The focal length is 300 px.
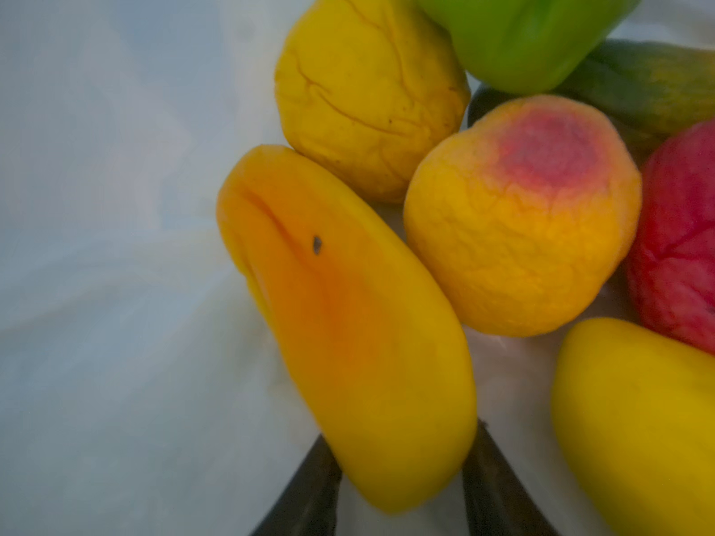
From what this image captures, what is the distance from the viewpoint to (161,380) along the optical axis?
139 mm

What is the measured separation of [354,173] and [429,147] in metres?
0.026

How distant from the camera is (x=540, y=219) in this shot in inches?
2.38

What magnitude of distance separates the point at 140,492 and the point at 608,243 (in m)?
0.167

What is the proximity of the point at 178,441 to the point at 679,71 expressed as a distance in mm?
210

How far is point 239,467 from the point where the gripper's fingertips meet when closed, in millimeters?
61

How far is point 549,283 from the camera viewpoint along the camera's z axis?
0.065m

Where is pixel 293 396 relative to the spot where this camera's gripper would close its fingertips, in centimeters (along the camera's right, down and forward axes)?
(-3.7, -0.2, 2.7)

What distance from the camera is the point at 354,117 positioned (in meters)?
0.093

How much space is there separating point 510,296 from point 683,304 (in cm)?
4.4

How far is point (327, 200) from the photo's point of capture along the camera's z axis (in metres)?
0.087

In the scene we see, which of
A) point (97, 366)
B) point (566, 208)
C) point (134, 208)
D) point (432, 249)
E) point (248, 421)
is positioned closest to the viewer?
point (566, 208)

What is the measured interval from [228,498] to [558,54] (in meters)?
0.162

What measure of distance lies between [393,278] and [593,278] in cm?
4.8

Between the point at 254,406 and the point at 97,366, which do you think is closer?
the point at 254,406

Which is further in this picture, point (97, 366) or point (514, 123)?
point (97, 366)

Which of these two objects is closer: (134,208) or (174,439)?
(174,439)

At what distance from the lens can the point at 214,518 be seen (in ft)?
0.367

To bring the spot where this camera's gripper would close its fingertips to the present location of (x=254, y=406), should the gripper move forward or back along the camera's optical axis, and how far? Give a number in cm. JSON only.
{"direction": "forward", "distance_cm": 2.9}

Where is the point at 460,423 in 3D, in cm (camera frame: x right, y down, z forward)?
(2.5, 3.5, 7.0)

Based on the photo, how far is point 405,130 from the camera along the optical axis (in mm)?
91

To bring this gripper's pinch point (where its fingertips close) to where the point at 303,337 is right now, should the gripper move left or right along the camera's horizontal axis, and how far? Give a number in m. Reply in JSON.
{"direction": "left", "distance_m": 0.026}

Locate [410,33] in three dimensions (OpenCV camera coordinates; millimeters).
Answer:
(16, -66, 86)

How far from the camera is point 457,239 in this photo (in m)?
0.073

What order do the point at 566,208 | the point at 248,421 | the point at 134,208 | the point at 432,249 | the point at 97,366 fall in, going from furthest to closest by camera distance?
1. the point at 134,208
2. the point at 97,366
3. the point at 248,421
4. the point at 432,249
5. the point at 566,208

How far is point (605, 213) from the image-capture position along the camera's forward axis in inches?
2.34

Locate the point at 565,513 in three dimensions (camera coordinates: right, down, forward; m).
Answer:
(0.063, 0.070, 0.084)
